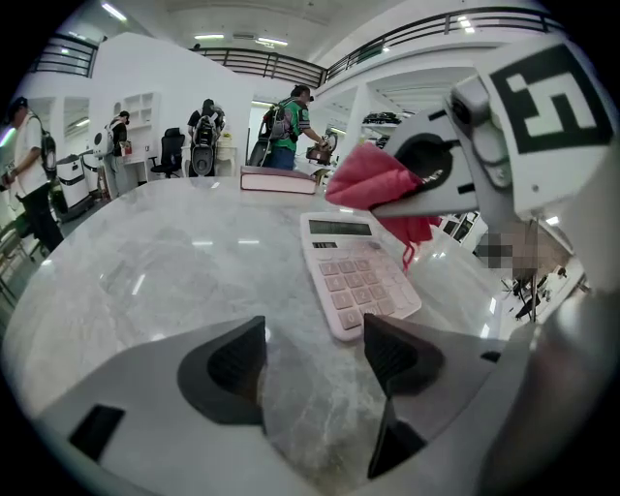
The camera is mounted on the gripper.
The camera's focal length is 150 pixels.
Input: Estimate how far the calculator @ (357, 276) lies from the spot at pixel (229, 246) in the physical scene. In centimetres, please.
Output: 15.4
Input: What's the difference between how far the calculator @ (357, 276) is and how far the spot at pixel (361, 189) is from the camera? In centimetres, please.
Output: 2.9
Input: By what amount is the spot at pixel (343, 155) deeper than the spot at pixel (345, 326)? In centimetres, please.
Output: 230.6
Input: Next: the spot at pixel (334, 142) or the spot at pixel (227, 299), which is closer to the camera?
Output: spot at pixel (227, 299)
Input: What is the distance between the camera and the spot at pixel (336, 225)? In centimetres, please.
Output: 19.0
